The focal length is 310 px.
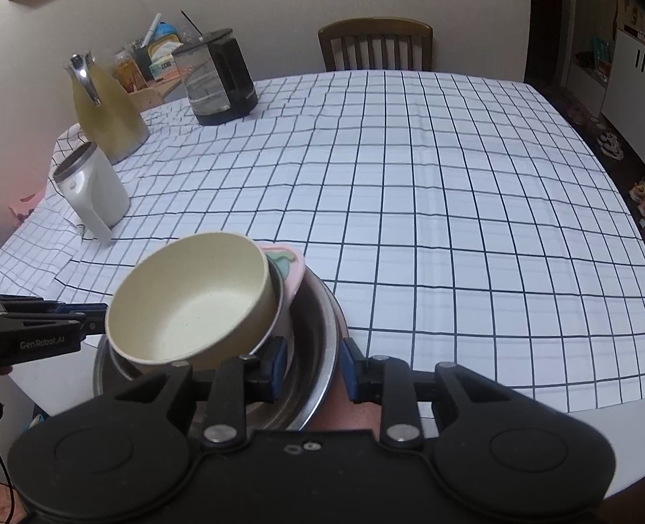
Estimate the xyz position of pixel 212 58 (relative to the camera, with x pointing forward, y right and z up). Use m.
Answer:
(0.445, -0.194, 0.370)

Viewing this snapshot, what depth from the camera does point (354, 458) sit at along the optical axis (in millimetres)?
49

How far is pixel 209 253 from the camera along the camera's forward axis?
0.667 feet

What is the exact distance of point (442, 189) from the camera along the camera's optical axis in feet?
1.169

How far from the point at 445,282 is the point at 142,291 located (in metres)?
0.258

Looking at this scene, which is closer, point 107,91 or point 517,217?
point 517,217

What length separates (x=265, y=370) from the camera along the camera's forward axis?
0.093m

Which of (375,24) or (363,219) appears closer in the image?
(363,219)

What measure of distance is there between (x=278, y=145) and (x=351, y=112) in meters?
0.149

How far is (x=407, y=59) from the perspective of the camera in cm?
106.1

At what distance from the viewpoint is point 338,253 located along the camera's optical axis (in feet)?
1.057

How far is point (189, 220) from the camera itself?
39.3 centimetres

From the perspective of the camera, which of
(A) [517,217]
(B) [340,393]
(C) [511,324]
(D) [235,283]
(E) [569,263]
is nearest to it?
(B) [340,393]

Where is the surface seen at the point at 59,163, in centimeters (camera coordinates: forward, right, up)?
(55.2, -67.5, 26.4)

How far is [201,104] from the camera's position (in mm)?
523

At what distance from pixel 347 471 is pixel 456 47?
142.9 cm

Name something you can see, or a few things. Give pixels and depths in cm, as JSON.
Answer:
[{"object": "steel bowl", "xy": [320, 321], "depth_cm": 19.7}]

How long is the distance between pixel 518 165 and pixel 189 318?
44.7 cm
